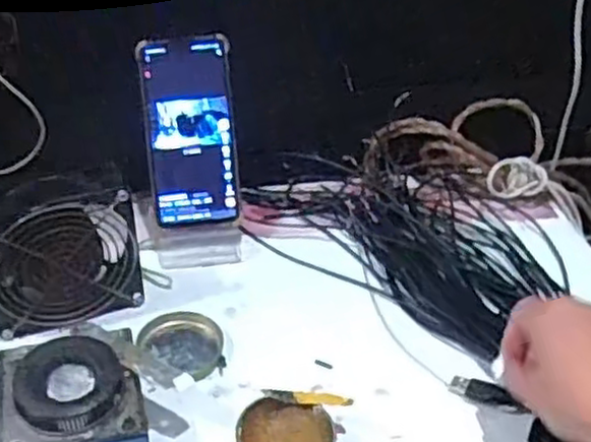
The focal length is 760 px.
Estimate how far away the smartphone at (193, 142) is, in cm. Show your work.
Edges: (181, 37), (196, 225)
Real size across the line of sight ≈ 16.5 cm
Size in the image = √((196 − 181)² + (225 − 37)²) = 189 px
Depth = focal length × real size / size in the image = 760 × 16.5 / 189 = 66.3 cm
